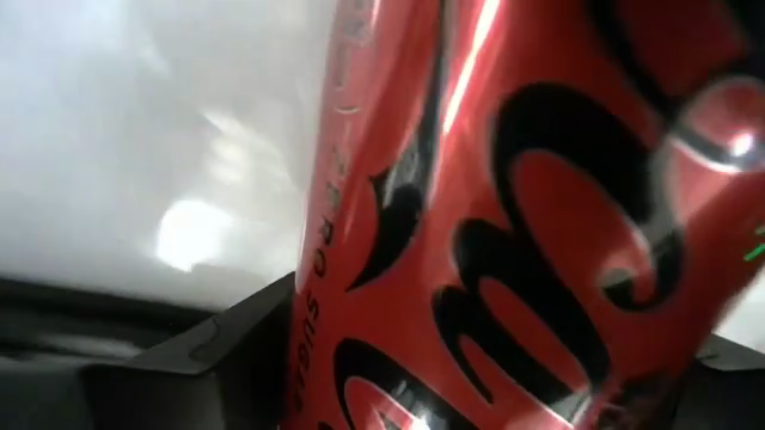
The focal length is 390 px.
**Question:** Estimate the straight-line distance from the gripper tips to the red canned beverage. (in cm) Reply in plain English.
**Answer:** The red canned beverage sits 6.3 cm from the gripper's fingertips.

